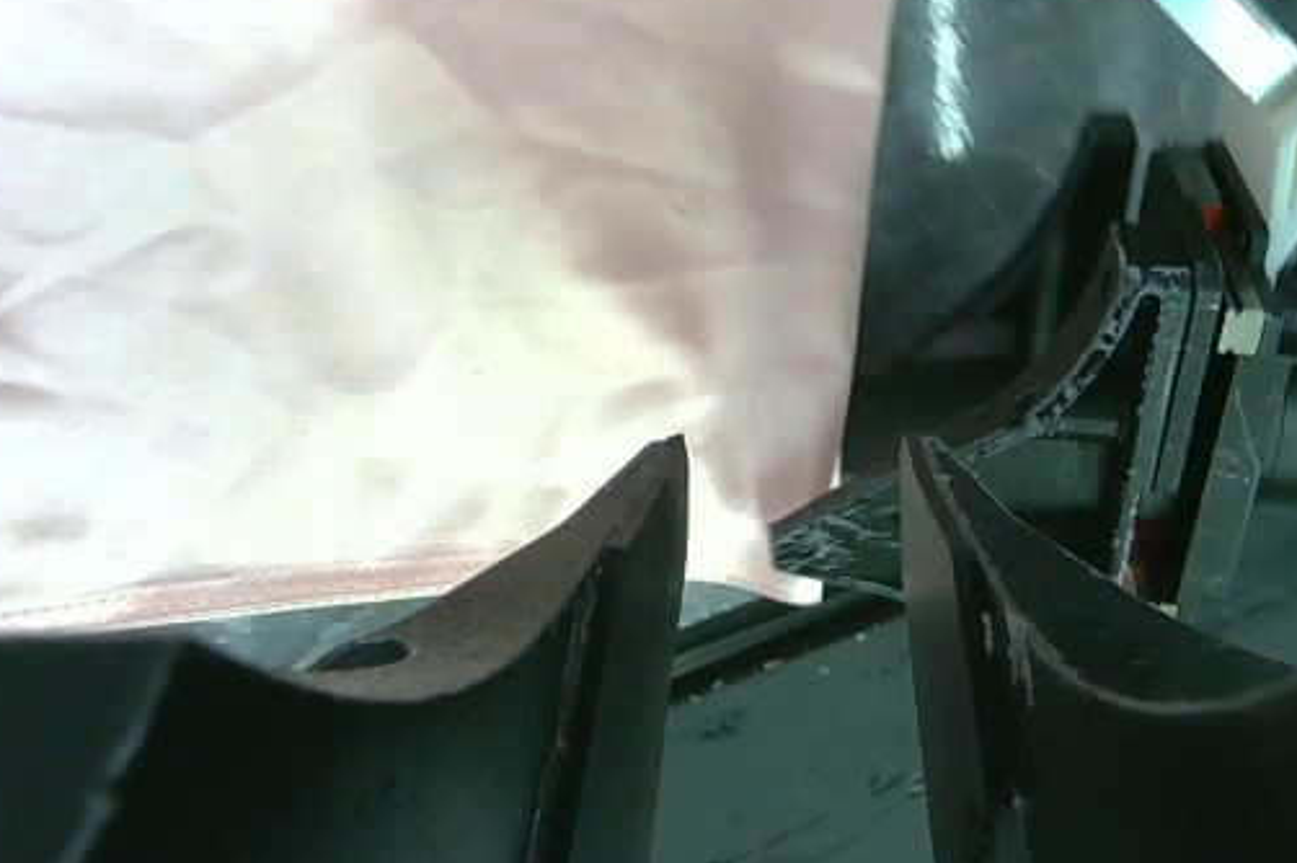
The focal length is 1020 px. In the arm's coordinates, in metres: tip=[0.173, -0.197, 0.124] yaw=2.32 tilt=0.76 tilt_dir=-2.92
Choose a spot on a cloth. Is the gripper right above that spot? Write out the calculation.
Cloth: at (422, 60)
Where the gripper would land: (590, 312)
Error right in the image ≈ -0.035 m
Error up in the image ≈ 0.061 m
Image right, in the arm's axes = (cos(yaw), sin(yaw)) = (cos(2.32), sin(2.32)) = (-0.681, 0.732)
Image up, in the arm's axes = (-sin(yaw), cos(yaw)) = (-0.732, -0.681)
Move = error right · image right + error up · image up = -0.035 · (-0.681, 0.732) + 0.061 · (-0.732, -0.681) = (-0.021, -0.067) m
New position = tip + move = (0.173, -0.197) + (-0.021, -0.067) = (0.152, -0.264) m
Length of the move = √((-0.021)² + (-0.067)²) = 0.070 m
Lined up (within 0.02 m)? 0.070 ≥ 0.02, so no
